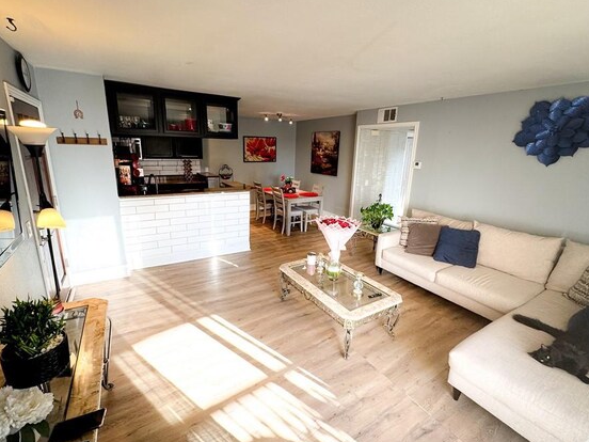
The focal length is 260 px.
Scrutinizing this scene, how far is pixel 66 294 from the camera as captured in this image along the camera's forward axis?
102 inches

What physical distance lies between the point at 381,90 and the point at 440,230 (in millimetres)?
1863

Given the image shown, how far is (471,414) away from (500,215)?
2.42 m

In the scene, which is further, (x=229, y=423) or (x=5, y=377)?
(x=229, y=423)

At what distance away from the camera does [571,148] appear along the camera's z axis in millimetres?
2662

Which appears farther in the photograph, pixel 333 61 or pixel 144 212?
pixel 144 212

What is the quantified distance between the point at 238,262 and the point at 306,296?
1.78m

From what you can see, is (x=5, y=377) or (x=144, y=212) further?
(x=144, y=212)

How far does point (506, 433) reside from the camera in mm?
1675

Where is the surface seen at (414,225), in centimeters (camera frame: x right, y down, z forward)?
(151, 6, 335)

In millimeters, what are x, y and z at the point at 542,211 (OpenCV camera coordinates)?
(2711, -103, 2937)

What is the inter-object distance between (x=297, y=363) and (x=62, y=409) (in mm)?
1466

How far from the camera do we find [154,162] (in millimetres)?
4872

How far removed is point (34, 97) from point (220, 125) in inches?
81.1

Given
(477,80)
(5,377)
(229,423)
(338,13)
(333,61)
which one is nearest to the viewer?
(5,377)

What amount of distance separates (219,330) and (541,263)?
3.20 m

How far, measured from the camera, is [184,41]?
6.00 feet

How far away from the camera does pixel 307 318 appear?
2667 millimetres

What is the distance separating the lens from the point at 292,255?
4.19 metres

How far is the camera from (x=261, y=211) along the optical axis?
616 cm

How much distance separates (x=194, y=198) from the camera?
3.75 metres

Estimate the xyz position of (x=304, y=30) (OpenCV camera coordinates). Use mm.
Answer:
(60, -1191, 1610)

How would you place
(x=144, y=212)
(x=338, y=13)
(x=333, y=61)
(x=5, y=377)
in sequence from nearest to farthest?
1. (x=5, y=377)
2. (x=338, y=13)
3. (x=333, y=61)
4. (x=144, y=212)
